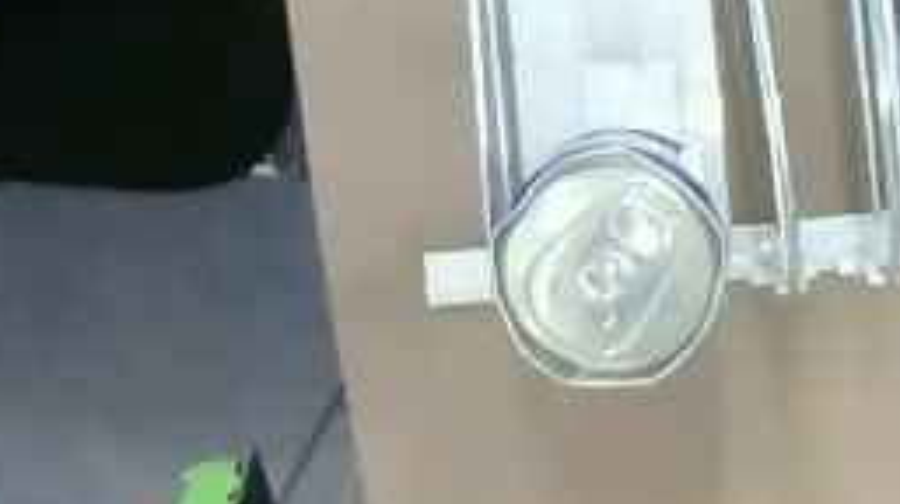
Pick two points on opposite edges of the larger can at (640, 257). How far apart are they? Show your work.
Physical size ≈ 4.9 cm
Opposite edges: (495, 257), (726, 257)
Apparent size = 726 - 495 = 231 px
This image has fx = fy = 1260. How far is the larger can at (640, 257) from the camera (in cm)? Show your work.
Distance from the camera = focal length * physical size / apparent size = 1260 * 4.9 / 231 = 26.7 cm
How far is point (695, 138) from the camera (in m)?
0.403
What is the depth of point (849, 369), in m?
0.407
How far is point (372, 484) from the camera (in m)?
0.417
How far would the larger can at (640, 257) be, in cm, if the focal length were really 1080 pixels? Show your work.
Distance from the camera = focal length * physical size / apparent size = 1080 * 4.9 / 231 = 22.9 cm
